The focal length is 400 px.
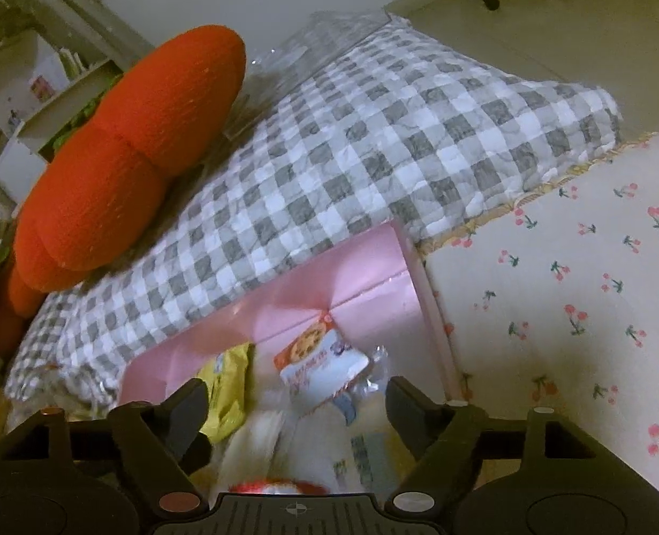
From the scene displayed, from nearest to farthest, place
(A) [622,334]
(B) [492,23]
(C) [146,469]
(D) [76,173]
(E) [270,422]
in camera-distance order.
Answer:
1. (C) [146,469]
2. (A) [622,334]
3. (E) [270,422]
4. (D) [76,173]
5. (B) [492,23]

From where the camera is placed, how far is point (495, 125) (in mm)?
236

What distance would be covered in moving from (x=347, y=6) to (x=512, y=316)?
2.00 metres

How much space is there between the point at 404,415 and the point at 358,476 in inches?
2.79

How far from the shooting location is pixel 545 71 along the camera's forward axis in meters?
0.90

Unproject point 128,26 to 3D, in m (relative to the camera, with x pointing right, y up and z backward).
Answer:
(-1.013, 1.285, -1.615)

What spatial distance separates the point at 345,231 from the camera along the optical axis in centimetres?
27.0

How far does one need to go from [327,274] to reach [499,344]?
0.12m

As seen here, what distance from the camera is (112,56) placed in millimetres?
1481

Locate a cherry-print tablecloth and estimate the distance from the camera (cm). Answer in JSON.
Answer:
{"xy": [592, 294], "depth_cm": 17.7}

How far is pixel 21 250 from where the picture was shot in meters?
0.33

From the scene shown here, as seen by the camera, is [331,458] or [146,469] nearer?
[146,469]

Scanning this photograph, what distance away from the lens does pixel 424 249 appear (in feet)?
0.86

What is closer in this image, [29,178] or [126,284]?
[126,284]

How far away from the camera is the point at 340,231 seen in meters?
0.27

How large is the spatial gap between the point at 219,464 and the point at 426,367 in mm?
139

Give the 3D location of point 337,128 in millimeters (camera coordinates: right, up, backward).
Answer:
(7, 104, -286)

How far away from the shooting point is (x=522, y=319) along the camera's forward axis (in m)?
0.19
